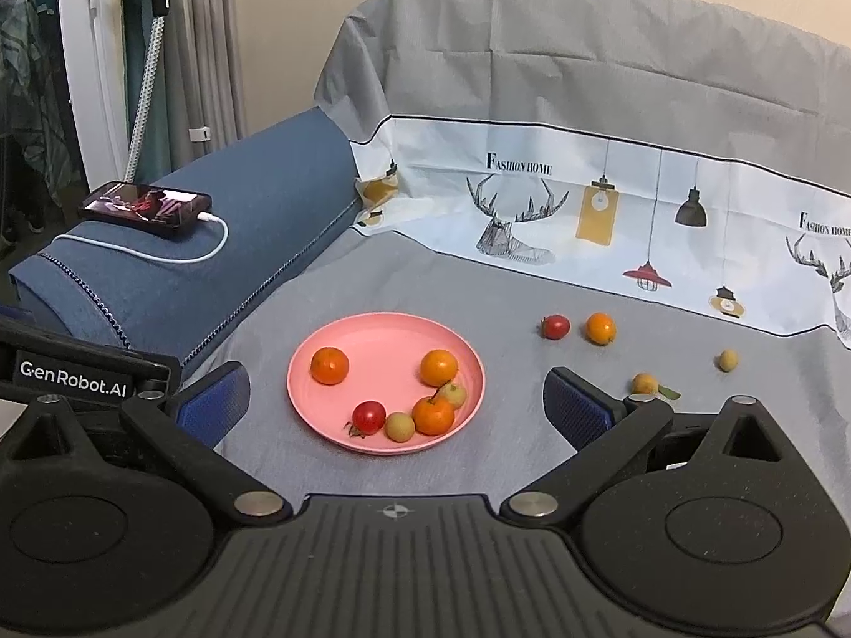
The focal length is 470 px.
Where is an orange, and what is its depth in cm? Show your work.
Pixel: (330, 366)
Endpoints: (310, 366), (348, 366)
Size in pixels = 348 - 310 = 38 px
Actual size ~ 3.9 cm
Depth = focal length * actual size / size in pixels = 470 * 3.9 / 38 = 48.2 cm
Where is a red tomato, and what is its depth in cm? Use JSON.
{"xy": [368, 417], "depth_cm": 40.9}
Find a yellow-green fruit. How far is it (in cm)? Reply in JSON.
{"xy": [399, 428], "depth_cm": 40.7}
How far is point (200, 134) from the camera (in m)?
0.94
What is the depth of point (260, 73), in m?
1.14
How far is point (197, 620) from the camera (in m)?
0.03
